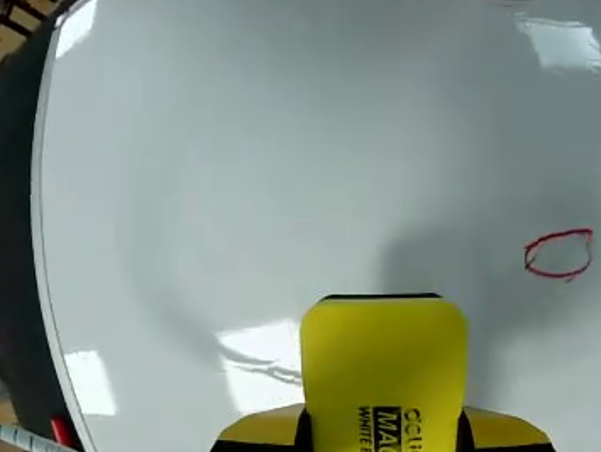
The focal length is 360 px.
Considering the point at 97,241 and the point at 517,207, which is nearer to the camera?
the point at 517,207

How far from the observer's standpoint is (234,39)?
0.660 feet

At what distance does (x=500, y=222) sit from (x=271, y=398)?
152 millimetres

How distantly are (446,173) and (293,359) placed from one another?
0.12 m

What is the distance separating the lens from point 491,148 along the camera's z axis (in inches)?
6.20

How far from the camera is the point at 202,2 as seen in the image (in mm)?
213

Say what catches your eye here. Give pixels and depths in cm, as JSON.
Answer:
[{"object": "eraser", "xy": [380, 369], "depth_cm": 8.7}]

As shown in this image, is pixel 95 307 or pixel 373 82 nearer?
pixel 373 82

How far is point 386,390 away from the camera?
0.280 feet

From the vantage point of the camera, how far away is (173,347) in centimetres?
19.6

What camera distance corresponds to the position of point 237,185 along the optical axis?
191 millimetres

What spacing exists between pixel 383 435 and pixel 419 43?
0.19 metres

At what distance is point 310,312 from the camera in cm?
9.4

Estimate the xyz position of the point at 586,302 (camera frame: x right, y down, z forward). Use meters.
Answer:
(0.146, 0.038, 0.138)

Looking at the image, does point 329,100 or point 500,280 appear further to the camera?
point 329,100

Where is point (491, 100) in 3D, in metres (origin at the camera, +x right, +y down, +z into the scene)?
(0.095, -0.068, 0.159)

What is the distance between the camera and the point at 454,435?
0.260 feet

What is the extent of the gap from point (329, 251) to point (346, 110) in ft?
0.24
